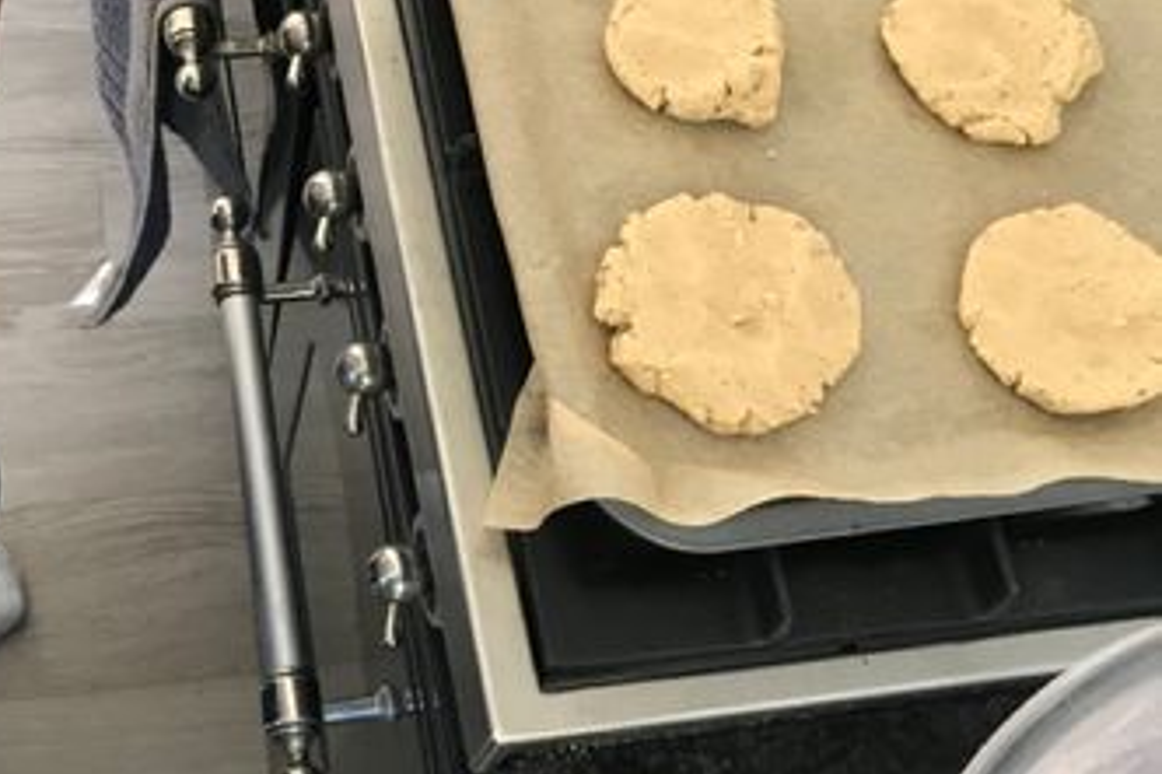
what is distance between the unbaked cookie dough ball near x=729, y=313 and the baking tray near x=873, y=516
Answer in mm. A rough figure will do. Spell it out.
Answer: Eighty-four millimetres.
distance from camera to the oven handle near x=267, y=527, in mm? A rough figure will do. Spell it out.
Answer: Nine hundred ninety-four millimetres.
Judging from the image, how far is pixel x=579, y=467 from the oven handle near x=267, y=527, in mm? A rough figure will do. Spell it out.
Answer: One hundred ninety-four millimetres.
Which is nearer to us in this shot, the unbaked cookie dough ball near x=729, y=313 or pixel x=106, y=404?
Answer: The unbaked cookie dough ball near x=729, y=313.
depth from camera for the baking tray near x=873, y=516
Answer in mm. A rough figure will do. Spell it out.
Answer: Eight hundred sixty-two millimetres.
